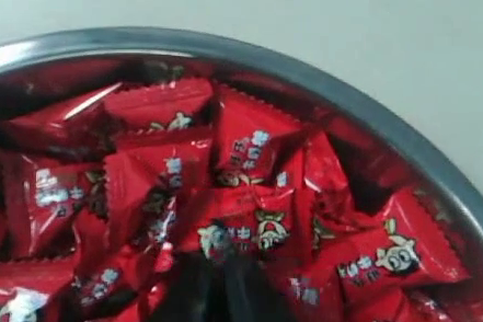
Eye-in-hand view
Query: My fingers need to get to the red candies at (159, 174). Left or right, up or down, forward or back, by how much each? Measure in inches. Count right and up and forward as positive.
Result: -0.7, 0.4, 1.7
